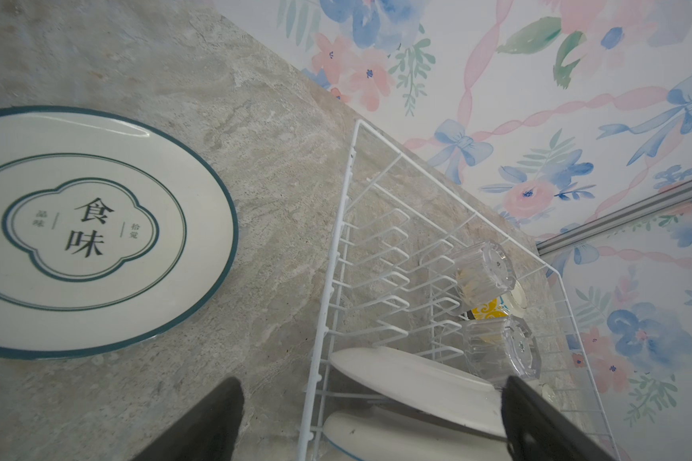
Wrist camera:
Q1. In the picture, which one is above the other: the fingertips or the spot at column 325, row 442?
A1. The fingertips.

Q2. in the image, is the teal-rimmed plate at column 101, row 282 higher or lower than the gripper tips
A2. Higher.

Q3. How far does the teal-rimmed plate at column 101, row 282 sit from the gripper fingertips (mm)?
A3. 220 millimeters.

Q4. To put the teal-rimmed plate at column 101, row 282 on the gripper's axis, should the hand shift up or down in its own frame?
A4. Down.

